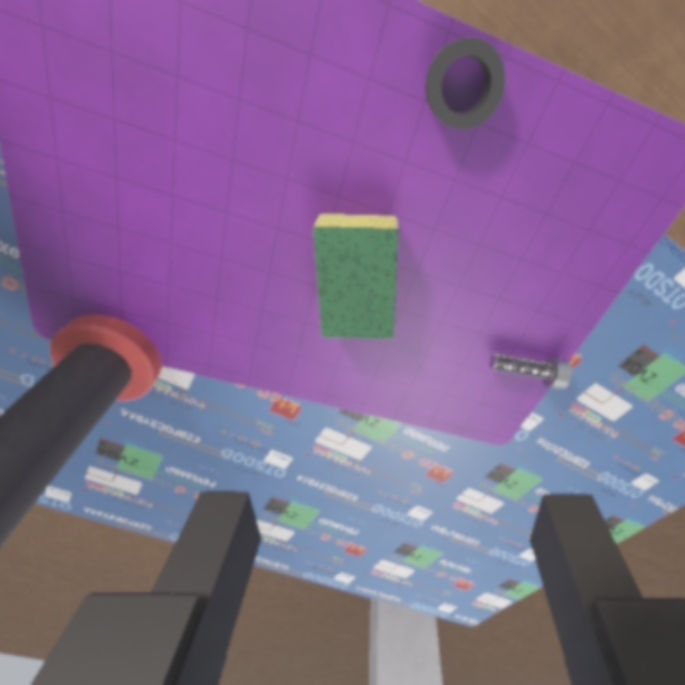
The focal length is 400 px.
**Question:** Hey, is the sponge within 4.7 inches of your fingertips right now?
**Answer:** Nope

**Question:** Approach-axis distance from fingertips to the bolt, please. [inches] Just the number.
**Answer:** 9.6

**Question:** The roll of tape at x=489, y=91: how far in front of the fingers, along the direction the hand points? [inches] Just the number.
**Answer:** 9.1

